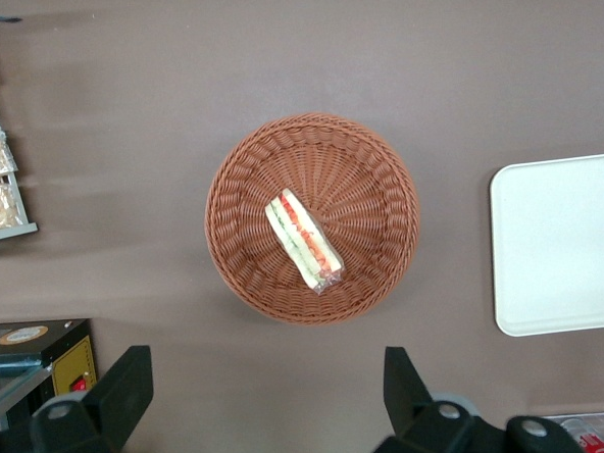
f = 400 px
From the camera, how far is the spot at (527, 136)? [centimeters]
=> 57.3 centimeters
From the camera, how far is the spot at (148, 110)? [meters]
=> 0.575 meters
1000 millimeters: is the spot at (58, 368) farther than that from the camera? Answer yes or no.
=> No
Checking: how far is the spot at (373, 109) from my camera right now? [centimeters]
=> 57.0 centimeters
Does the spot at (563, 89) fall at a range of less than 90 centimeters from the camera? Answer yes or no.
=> Yes
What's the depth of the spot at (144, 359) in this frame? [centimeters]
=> 14.2 centimeters
